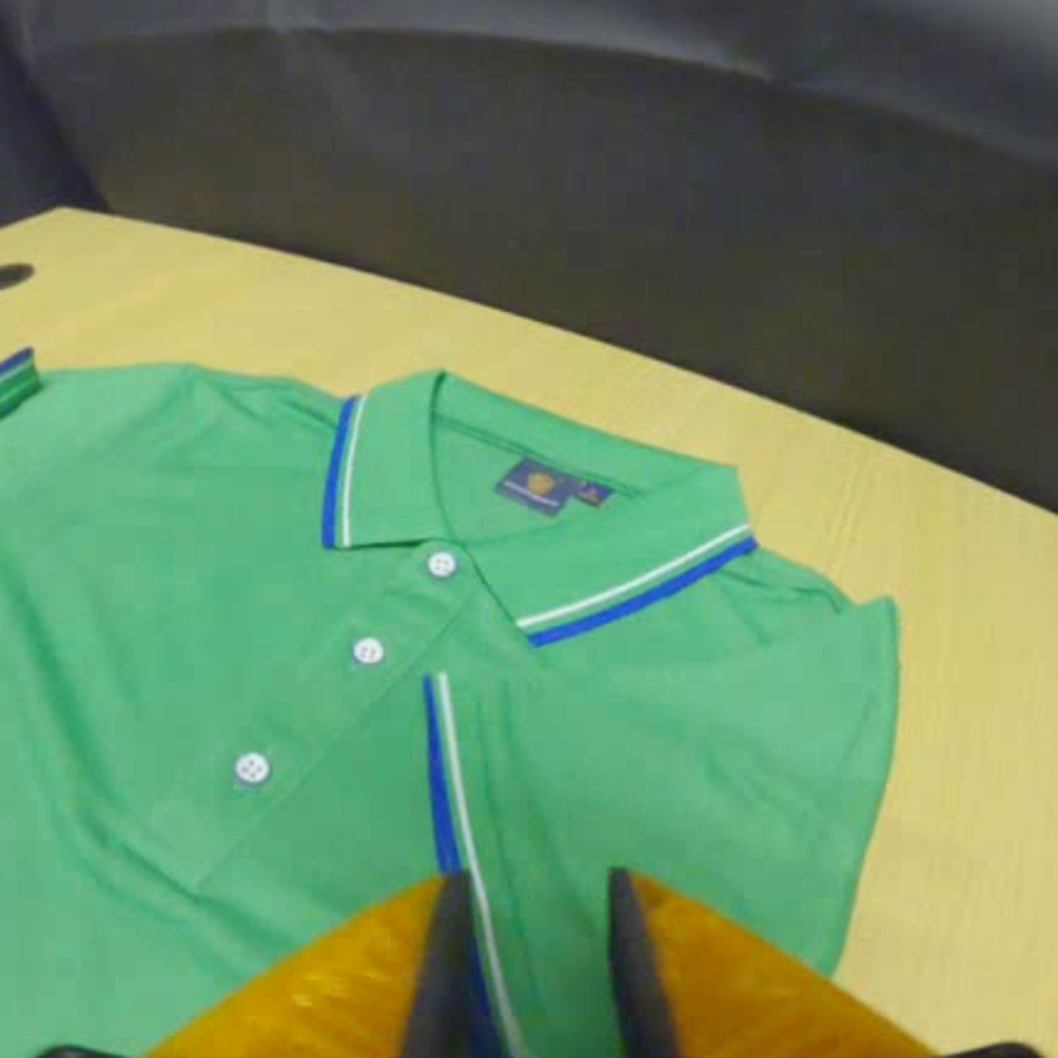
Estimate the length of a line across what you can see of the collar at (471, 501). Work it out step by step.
Physical size ≈ 15.2 cm
Endpoints: (332, 456), (701, 577)
Size in the image = sqrt((701 - 332)^2 + (577 - 456)^2) = 388 px
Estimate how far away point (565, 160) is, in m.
0.38
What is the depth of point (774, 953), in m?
0.11
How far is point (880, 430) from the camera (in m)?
0.40
